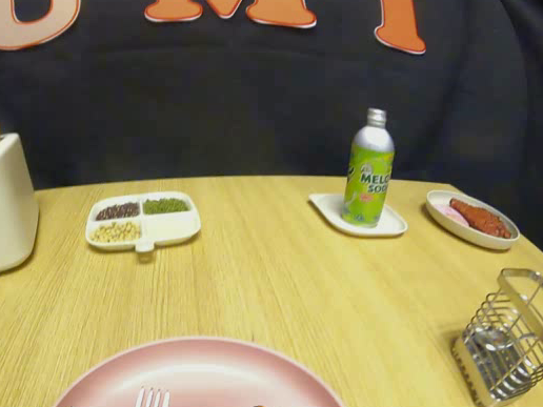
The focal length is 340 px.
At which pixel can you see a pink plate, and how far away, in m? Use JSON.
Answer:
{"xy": [220, 379], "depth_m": 0.225}

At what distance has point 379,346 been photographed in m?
0.288

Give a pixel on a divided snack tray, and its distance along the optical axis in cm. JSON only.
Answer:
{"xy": [143, 221], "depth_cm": 46.6}

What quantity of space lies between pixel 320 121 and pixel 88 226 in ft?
1.837

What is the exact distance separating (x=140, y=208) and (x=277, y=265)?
0.805ft

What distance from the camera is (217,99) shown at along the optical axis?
0.708 metres

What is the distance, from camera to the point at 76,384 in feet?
0.556

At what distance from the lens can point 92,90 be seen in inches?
25.26

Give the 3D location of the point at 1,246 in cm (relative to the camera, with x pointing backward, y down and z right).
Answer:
(-31.9, 4.5, -31.9)

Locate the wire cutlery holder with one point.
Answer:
(506, 337)

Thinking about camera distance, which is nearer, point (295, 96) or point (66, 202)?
point (66, 202)

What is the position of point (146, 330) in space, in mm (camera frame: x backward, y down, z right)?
(-277, 132, -110)

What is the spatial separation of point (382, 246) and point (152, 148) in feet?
1.721

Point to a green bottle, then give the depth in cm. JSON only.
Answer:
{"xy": [369, 170], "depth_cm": 49.4}

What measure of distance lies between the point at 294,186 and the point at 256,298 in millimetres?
391

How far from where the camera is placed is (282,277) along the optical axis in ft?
1.271

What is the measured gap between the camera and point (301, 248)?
0.454m

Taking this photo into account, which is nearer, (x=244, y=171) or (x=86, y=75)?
(x=86, y=75)

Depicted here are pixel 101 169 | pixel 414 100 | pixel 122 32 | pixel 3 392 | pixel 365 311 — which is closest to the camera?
pixel 3 392

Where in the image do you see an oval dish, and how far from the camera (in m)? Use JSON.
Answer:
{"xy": [447, 212], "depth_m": 0.581}

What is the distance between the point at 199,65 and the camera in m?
0.668

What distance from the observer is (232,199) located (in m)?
0.613
